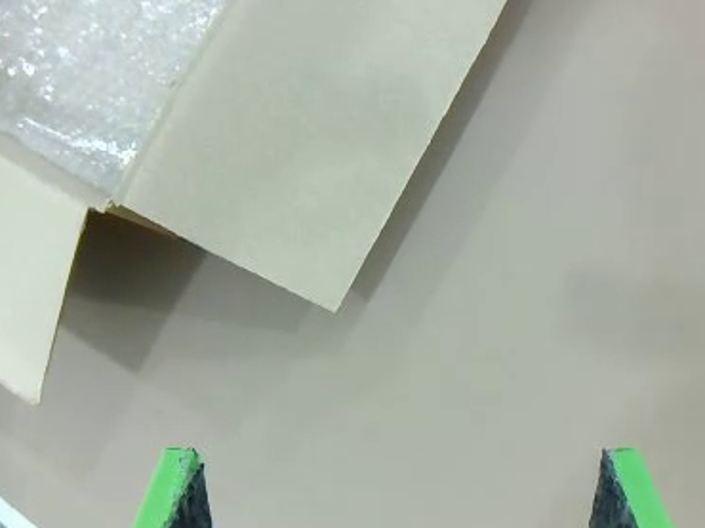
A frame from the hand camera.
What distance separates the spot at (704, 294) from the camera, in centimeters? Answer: I'd estimate 36.4 centimeters.
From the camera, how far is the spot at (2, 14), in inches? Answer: Looks like 18.0 inches.
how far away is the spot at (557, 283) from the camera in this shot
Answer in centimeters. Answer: Looks like 37.9 centimeters.
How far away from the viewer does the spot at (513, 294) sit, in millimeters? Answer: About 382 millimeters from the camera.
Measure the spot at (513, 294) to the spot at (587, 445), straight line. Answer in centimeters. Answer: It comes to 9.7 centimeters.
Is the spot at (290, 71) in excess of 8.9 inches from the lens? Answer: Yes
